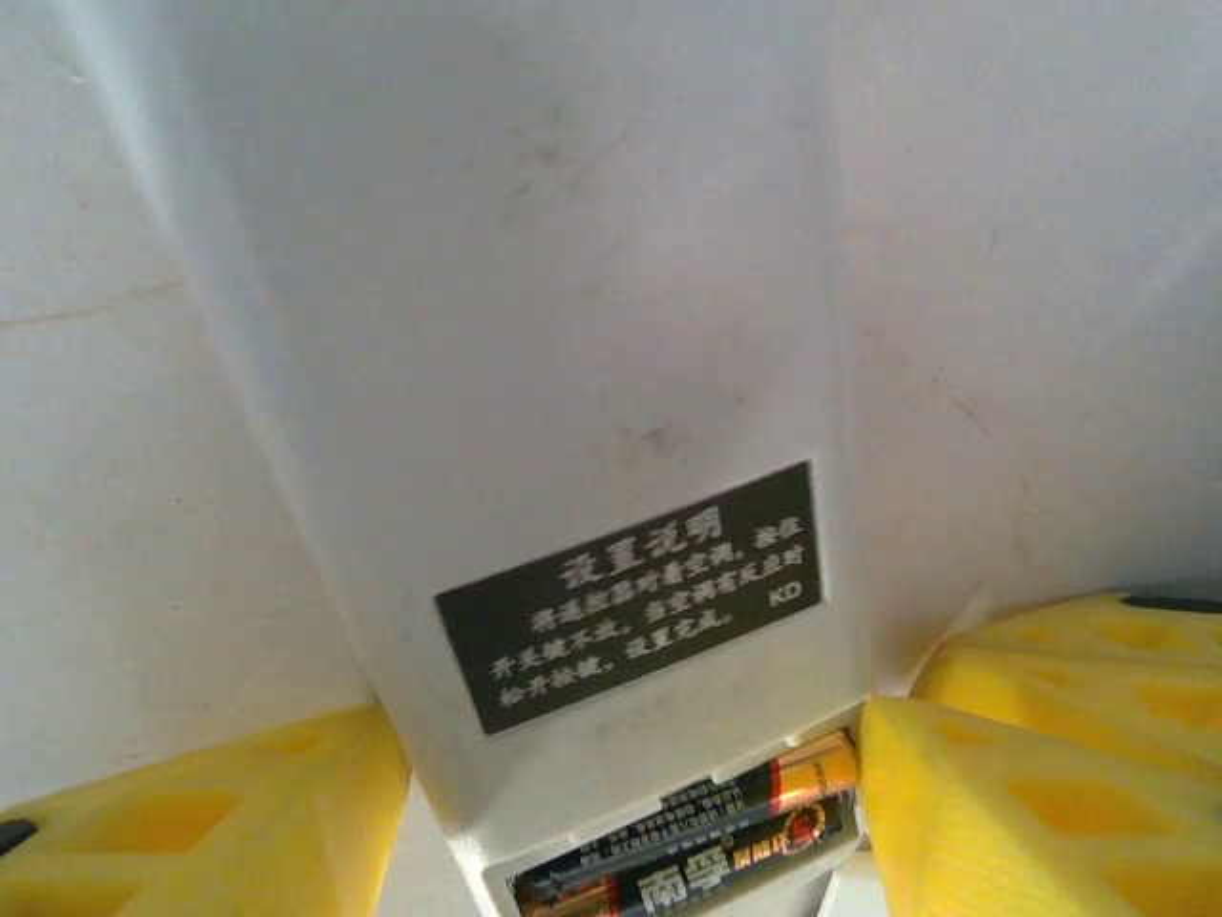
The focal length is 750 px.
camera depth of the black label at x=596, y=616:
7.1 cm
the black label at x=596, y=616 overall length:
3.6 cm
